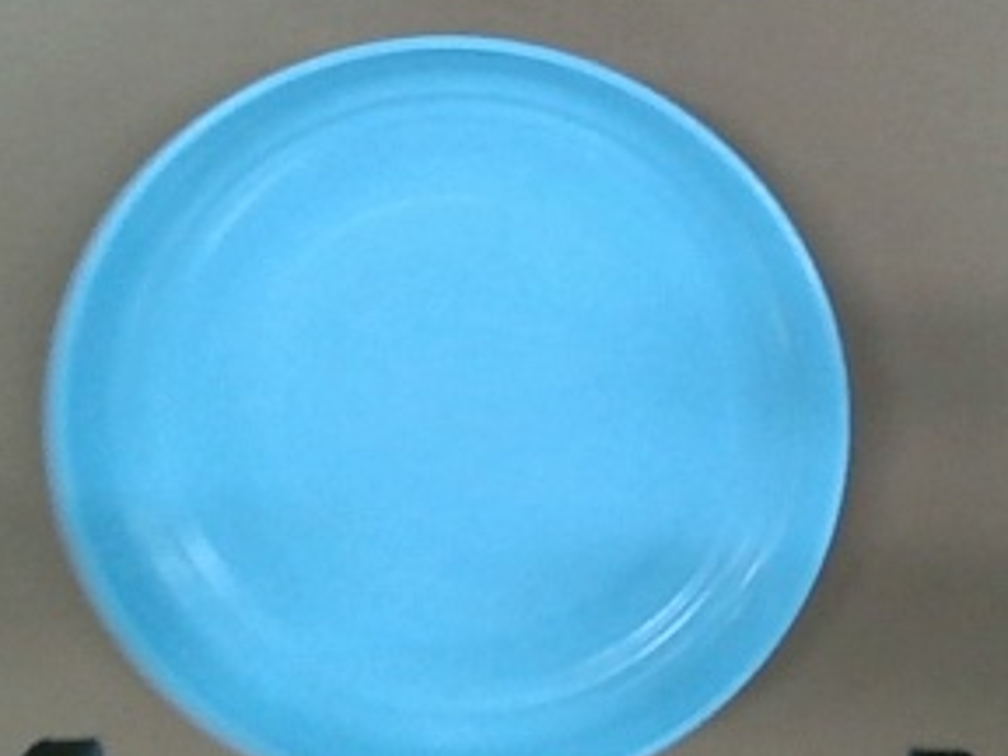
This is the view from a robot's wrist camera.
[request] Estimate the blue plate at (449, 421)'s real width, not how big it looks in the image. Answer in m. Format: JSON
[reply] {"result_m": 0.199}
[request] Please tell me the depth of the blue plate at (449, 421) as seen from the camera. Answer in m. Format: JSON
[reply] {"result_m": 0.356}
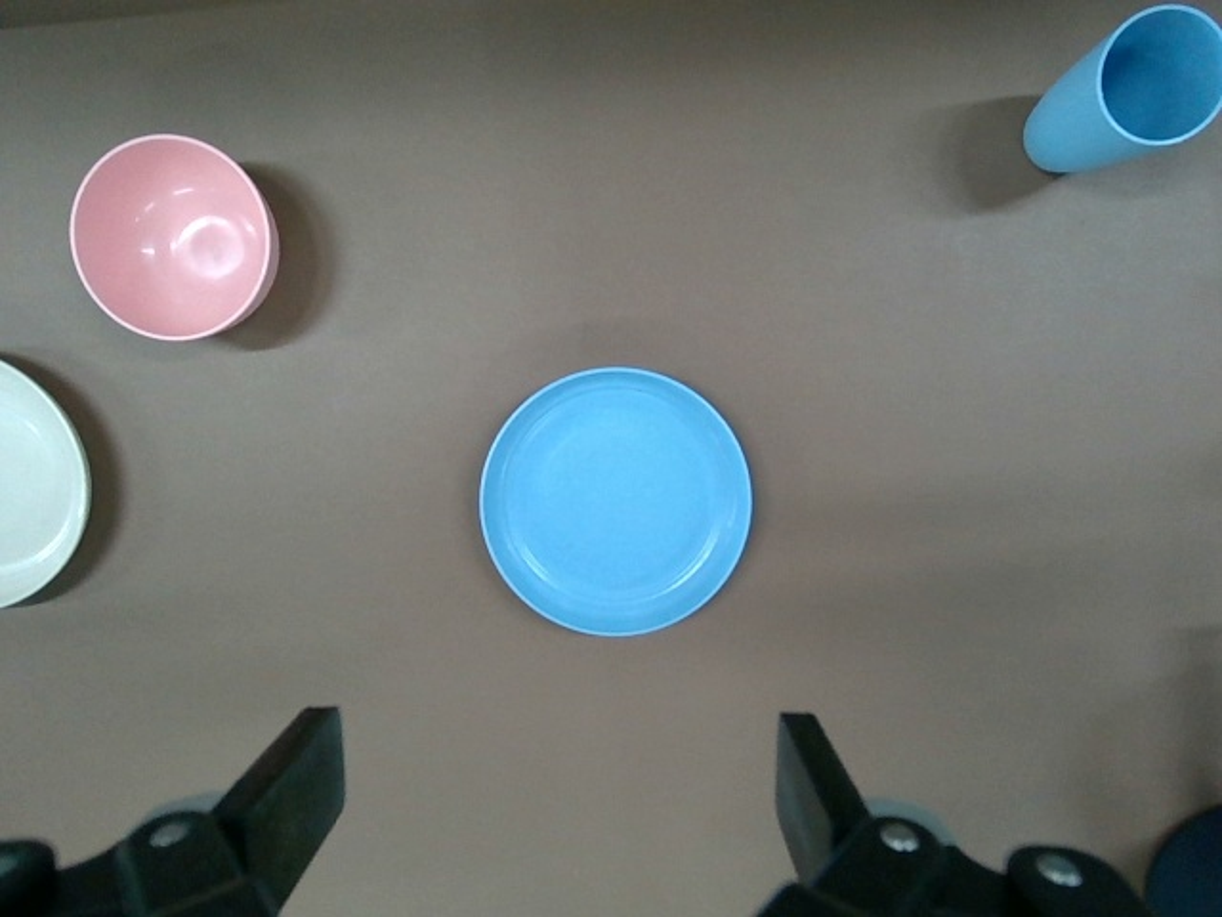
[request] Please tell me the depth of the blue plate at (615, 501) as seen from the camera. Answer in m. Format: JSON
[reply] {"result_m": 0.557}
